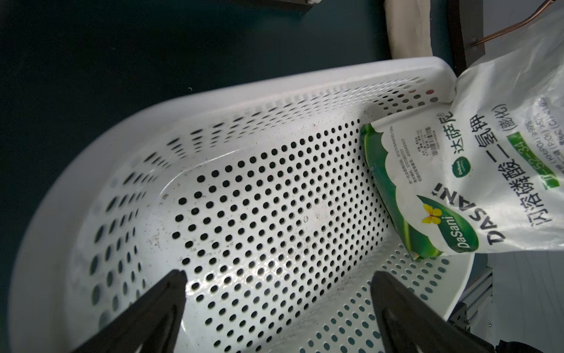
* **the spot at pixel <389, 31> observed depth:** 0.267 meters
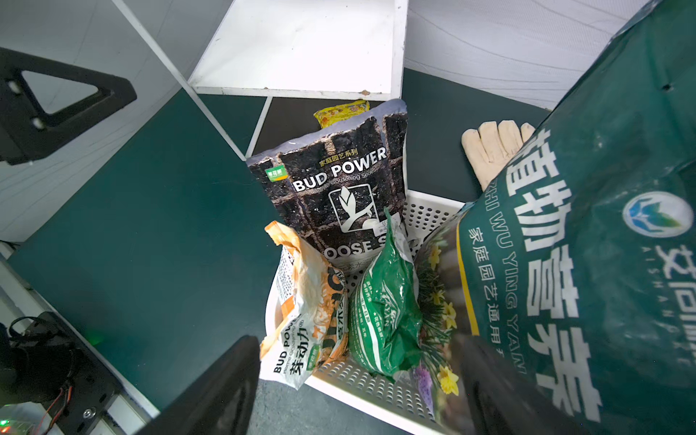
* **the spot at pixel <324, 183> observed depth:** 0.271 meters
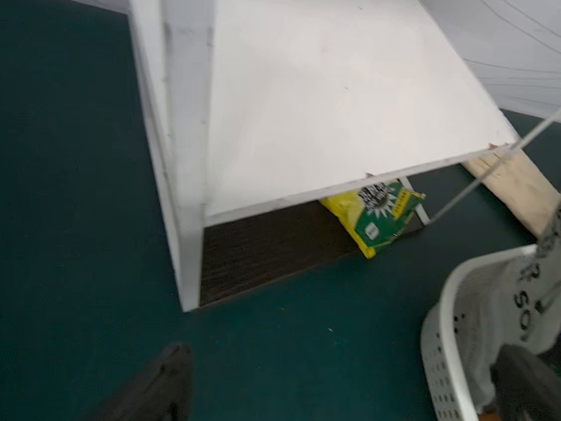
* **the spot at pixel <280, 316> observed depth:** 0.335 meters
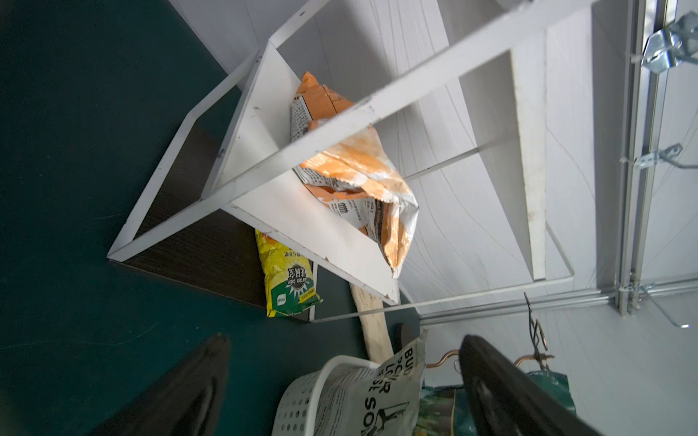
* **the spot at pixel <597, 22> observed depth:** 0.347 meters
